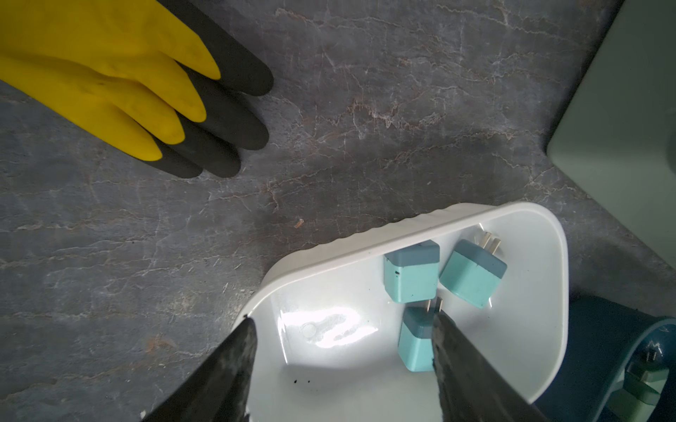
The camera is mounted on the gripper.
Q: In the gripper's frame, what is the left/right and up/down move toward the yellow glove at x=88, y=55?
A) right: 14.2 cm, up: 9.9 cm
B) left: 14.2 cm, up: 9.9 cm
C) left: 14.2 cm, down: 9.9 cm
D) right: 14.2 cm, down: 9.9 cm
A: B
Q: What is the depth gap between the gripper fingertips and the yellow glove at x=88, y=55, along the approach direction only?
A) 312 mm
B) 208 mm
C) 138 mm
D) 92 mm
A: D
